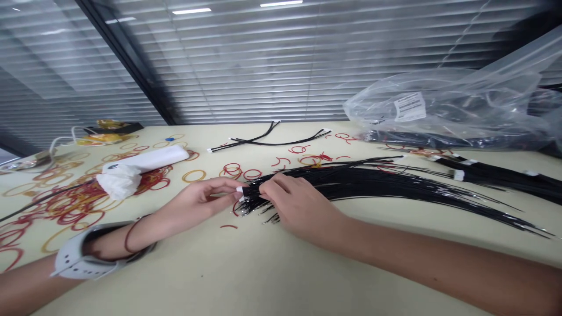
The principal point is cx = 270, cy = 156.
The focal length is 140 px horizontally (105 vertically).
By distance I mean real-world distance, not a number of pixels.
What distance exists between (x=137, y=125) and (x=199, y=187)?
0.601 m

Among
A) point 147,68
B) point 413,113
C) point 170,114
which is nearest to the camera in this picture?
point 413,113

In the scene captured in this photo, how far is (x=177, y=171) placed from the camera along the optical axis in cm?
29.8

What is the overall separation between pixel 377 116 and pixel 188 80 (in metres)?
0.591

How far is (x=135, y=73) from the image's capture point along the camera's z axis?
16.54 inches

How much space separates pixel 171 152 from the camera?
317 mm

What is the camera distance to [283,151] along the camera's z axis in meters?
0.340

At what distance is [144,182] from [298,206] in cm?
29.5

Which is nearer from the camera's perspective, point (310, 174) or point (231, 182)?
point (231, 182)

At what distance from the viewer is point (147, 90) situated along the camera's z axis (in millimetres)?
454

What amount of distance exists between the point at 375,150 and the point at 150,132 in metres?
0.722

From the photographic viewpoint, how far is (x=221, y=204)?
0.177 m

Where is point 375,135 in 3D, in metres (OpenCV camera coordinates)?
(0.260, -0.070, 0.342)

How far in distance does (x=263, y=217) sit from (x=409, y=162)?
31.4cm

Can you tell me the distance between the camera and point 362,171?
256 millimetres

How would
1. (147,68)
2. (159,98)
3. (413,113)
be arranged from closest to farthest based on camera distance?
1. (413,113)
2. (147,68)
3. (159,98)

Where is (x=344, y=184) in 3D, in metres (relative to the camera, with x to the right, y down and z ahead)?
(0.127, 0.061, 0.236)

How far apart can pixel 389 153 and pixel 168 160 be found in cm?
49.6

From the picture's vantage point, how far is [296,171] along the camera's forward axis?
0.881 ft

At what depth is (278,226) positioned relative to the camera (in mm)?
183

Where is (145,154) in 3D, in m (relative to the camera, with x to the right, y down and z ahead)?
(-0.276, -0.007, 0.306)

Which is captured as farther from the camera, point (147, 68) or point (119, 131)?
point (119, 131)
